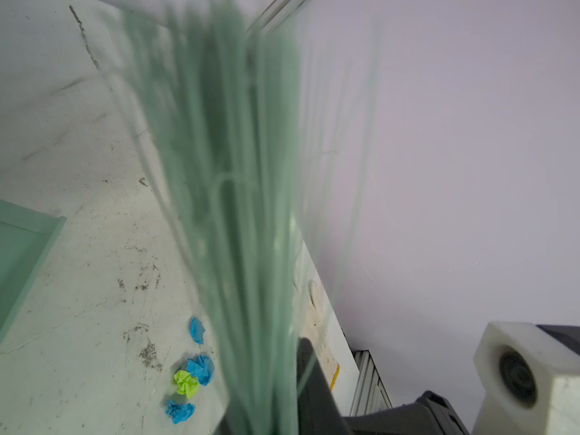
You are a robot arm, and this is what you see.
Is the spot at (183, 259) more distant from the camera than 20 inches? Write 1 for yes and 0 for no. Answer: 0
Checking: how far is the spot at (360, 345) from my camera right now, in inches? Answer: About 24.7 inches from the camera.
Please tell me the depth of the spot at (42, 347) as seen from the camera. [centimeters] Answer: It's 17.7 centimeters away.
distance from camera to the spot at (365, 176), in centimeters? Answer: The depth is 51.7 centimeters.
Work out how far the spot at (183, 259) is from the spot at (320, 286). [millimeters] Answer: ~319 millimeters
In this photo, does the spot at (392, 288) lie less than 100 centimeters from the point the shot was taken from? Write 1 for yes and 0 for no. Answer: 1
